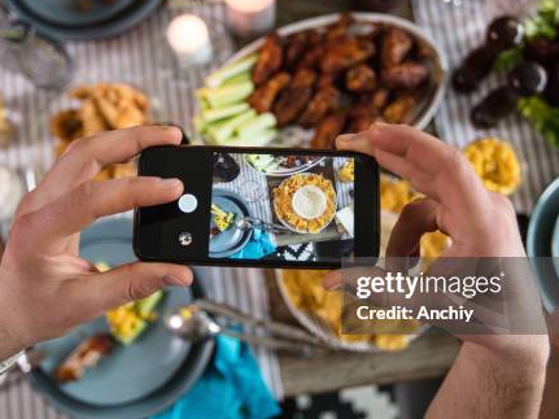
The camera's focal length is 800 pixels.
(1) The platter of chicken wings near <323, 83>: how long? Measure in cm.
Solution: 33.7
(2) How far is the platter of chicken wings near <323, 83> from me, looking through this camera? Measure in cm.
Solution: 108.2
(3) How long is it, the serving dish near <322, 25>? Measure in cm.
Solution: 33.5
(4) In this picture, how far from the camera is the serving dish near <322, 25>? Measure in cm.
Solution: 109.9
